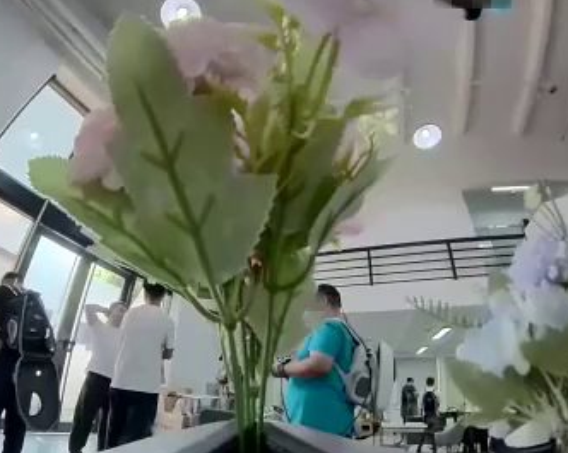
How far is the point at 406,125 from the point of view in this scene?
577.5cm

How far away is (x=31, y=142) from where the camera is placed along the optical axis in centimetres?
254.5

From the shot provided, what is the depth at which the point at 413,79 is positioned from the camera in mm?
4877

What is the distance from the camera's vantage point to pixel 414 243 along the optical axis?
5.09m

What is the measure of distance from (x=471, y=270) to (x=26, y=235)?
7.12 meters

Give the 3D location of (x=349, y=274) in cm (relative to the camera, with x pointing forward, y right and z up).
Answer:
(522.5, 136.3, -94.3)

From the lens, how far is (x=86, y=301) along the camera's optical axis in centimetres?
290.0

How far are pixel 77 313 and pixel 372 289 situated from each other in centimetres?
504.4

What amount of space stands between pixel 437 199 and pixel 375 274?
2329 mm

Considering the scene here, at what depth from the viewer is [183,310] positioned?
441.9 centimetres

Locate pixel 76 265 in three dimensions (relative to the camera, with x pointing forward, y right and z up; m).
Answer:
(2.894, -2.856, -0.398)

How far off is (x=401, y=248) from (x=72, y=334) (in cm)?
592.8

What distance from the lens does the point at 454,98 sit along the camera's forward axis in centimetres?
496.6

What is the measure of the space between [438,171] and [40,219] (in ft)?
24.81

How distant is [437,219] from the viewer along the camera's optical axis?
539.0 centimetres

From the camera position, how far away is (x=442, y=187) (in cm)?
572.5

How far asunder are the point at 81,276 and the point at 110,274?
51.7 cm

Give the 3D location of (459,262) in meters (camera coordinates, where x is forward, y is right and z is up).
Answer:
(4.656, 3.440, -0.539)
